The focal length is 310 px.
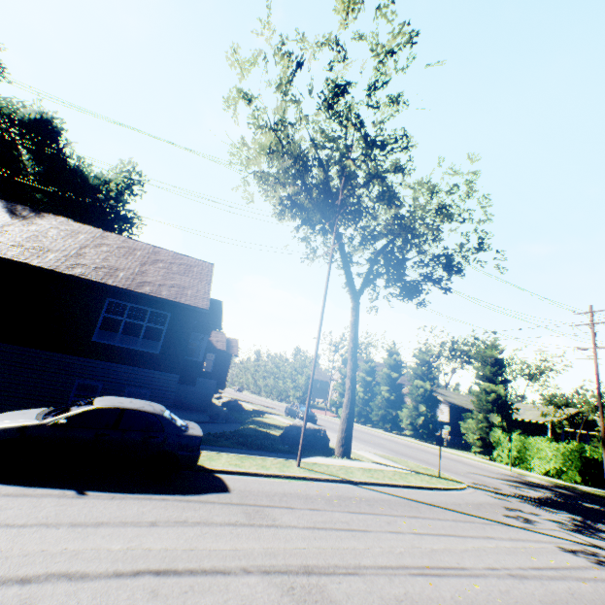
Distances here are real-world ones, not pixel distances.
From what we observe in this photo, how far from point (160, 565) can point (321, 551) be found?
2.78 m

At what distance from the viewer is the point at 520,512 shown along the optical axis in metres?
11.0

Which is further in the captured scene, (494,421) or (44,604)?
(494,421)

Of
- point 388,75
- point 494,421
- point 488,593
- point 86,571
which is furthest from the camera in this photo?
point 494,421

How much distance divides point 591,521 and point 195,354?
855 inches

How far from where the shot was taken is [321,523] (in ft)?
22.4

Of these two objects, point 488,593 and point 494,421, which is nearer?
point 488,593

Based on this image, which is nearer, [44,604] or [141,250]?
[44,604]

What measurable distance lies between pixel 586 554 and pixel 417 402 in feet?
94.9

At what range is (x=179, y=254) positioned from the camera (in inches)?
831

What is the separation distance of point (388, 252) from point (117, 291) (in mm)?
14658

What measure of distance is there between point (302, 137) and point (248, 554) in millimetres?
22318

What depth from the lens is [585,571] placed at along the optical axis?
22.6 ft

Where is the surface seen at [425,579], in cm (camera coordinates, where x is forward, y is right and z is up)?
(531, 210, -471)

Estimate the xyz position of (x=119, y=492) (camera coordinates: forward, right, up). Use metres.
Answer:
(6.54, -3.85, -4.02)

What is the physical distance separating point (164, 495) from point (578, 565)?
31.2ft

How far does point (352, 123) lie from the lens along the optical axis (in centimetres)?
1603

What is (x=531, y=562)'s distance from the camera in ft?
22.4

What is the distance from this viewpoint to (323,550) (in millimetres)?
5668

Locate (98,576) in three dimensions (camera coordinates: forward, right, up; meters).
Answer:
(3.91, -2.58, -3.46)

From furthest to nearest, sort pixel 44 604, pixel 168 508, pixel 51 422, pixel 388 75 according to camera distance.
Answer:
pixel 388 75 → pixel 51 422 → pixel 168 508 → pixel 44 604

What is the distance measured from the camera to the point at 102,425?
7.32 metres

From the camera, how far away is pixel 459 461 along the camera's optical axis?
22.6 metres
